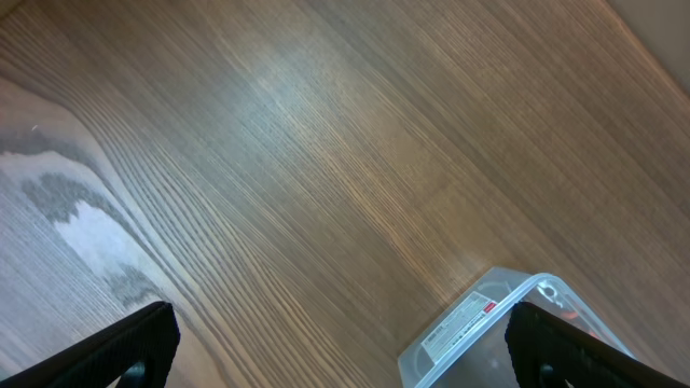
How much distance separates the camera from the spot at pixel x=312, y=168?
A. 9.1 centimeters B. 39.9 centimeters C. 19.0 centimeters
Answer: B. 39.9 centimeters
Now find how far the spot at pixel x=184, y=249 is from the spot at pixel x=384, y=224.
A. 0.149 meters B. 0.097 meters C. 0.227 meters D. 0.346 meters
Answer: C. 0.227 meters
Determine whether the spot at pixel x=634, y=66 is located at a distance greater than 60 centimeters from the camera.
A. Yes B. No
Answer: B. No
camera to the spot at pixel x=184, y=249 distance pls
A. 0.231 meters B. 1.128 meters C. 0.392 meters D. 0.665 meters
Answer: C. 0.392 meters
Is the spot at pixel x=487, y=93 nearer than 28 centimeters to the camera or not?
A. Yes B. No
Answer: B. No
